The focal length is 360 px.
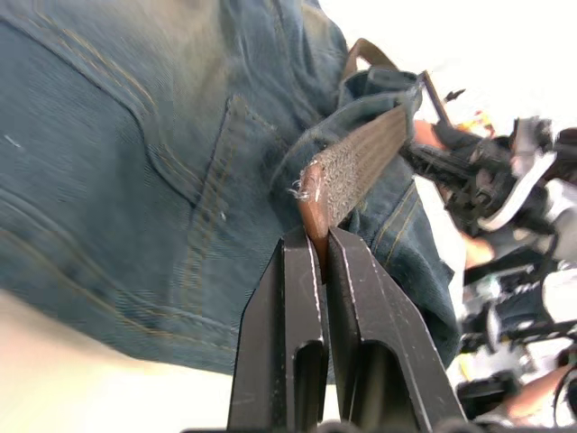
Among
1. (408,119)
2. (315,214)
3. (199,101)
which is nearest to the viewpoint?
(315,214)

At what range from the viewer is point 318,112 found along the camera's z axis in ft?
0.91

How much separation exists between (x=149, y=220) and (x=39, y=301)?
45mm

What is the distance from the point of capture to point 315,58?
31.0 centimetres

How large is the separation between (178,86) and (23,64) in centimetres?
6.7

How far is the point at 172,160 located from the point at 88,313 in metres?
0.07

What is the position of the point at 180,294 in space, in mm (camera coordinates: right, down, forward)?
(-39, 29, 131)

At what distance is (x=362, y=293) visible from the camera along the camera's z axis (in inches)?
2.67

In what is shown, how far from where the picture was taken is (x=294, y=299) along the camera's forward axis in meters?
0.07

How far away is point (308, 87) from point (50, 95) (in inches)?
7.86

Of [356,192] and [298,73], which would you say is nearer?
[356,192]

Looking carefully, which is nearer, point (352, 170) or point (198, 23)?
point (352, 170)

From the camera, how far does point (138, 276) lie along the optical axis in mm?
120

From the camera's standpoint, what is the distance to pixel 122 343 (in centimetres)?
11.2

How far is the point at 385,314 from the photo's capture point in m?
0.06

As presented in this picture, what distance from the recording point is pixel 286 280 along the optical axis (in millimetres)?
70

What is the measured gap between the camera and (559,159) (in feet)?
0.71

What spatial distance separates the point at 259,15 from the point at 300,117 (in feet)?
0.28

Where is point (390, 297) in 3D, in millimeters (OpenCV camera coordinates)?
(20, 16, 68)

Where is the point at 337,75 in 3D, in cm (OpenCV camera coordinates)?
(4.6, -12.7, 32.7)

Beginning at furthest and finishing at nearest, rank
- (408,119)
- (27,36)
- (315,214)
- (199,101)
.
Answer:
(408,119) > (199,101) > (27,36) > (315,214)

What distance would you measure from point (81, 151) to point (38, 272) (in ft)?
0.14

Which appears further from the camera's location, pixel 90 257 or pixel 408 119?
pixel 408 119
